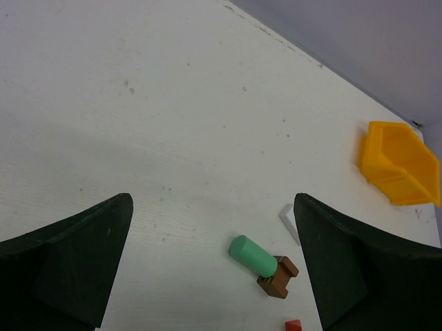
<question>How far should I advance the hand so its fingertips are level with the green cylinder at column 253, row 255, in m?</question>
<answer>0.057 metres.</answer>
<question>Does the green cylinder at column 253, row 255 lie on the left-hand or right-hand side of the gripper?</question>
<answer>Right.</answer>
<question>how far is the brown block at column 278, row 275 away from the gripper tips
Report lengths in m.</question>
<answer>0.240 metres.</answer>
